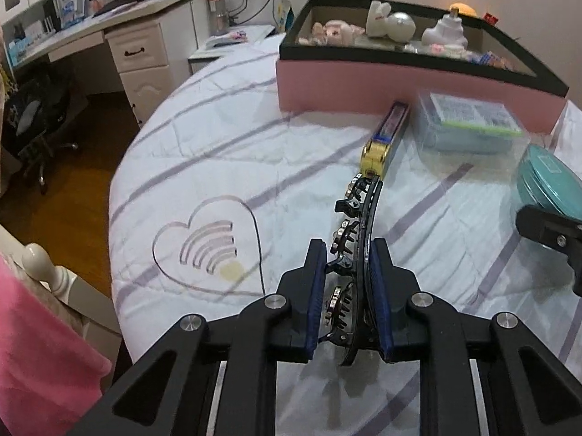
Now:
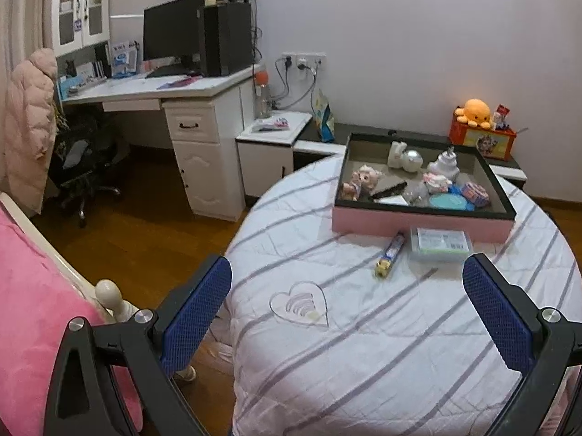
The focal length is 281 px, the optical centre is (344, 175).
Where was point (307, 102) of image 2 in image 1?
[268, 13]
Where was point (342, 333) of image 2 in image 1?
hidden
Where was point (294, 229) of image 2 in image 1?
[216, 112]
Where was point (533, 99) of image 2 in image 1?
[523, 11]
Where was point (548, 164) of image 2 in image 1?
hidden
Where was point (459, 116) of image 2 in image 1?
hidden
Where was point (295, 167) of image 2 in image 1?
hidden
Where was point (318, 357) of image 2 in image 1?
hidden
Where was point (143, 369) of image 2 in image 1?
on the gripper
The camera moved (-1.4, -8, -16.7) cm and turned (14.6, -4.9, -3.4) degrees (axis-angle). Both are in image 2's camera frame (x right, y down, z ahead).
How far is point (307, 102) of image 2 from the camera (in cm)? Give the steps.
In image 1: (268, 13)
Lens distortion: too large to triangulate
Depth ~ 155.4 cm
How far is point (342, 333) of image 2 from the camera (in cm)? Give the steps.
In image 1: hidden, so can't triangulate
Depth ~ 26.6 cm
